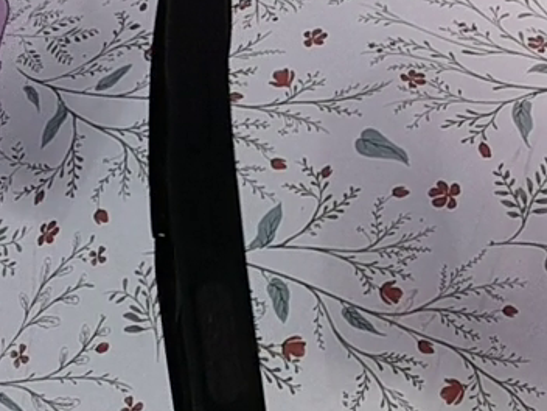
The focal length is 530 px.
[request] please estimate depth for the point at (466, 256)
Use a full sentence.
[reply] The distance from the camera to the point at (466, 256) is 24.7 cm.
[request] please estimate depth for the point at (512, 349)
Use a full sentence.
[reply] The distance from the camera to the point at (512, 349) is 22.0 cm.
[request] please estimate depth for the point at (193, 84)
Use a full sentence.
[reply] The distance from the camera to the point at (193, 84) is 8.9 cm.
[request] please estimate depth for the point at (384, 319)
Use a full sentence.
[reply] The distance from the camera to the point at (384, 319) is 24.1 cm.
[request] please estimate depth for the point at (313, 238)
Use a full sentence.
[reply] The distance from the camera to the point at (313, 238) is 26.9 cm.
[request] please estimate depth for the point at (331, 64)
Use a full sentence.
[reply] The distance from the camera to the point at (331, 64) is 32.5 cm.
